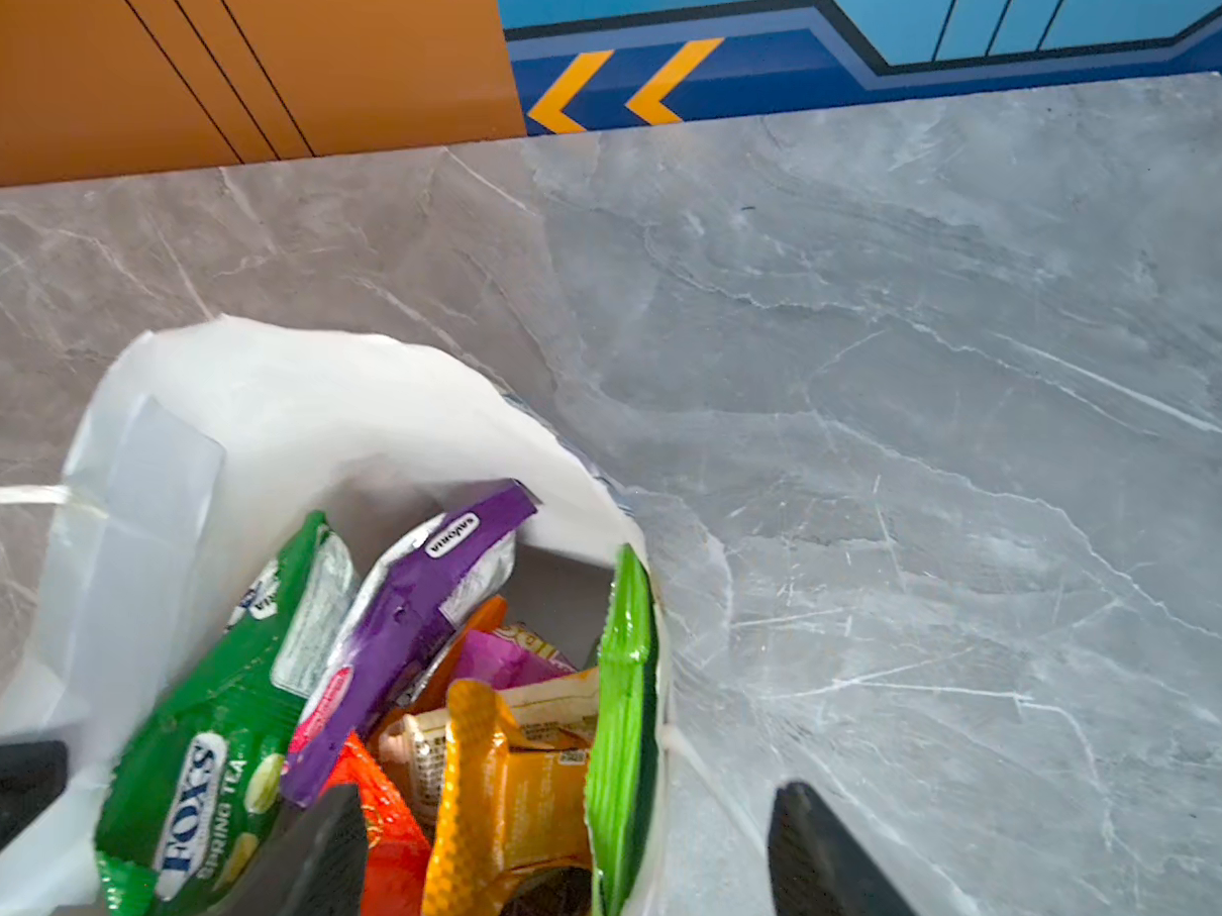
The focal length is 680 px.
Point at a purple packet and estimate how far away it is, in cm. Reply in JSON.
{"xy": [448, 564], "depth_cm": 27.7}
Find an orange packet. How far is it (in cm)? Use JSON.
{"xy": [516, 783], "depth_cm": 21.2}
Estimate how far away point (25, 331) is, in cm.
57.8
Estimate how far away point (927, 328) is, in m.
0.450
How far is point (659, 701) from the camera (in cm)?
18.8
